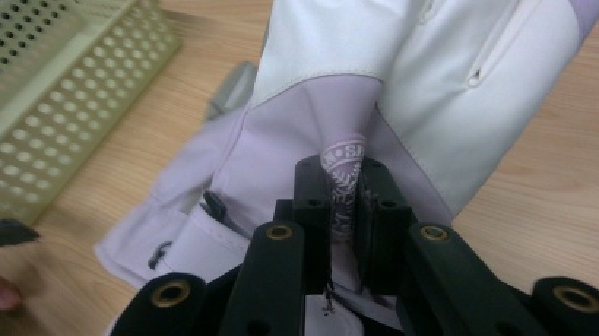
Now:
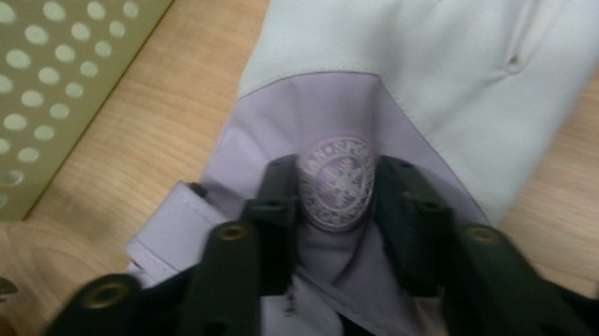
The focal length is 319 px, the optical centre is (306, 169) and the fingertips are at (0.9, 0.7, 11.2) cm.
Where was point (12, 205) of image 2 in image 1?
[26, 215]
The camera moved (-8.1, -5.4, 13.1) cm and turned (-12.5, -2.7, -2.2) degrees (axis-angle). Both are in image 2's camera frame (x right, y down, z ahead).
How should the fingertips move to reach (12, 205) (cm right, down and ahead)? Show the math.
Match in image 1: (26, 215)
Lens distortion: small
With the camera's turn undone = (26, 215) rotated by (12.5, 2.7, 2.2) degrees = (52, 135)
Parallax in y = 135 - 205 = -70 px
Pixels from centre = 135 - 169 = -34 px
Depth = (focal length × move down - pixels from centre × move ahead) / parallax = (319 × (-5.4) - (-34) × 13.1) / (-70) = (-1722.6 - (-445.4)) / (-70) = -1277.2 / (-70) = 18.2 cm
Right of the camera = (x - centre x) × depth / focal length = (12 - 306) × 18.2 / 319 = -16.8 cm
Down from the camera = (y - centre y) × depth / focal length = (205 - 169) × 18.2 / 319 = 2.1 cm
Offset = (right, down, depth) - fingertips = (-16.8, 2.1, 18.2) - (0.9, 0.7, 11.2) = (-17.7, 1.4, 7.0) cm
Between the fingers? no
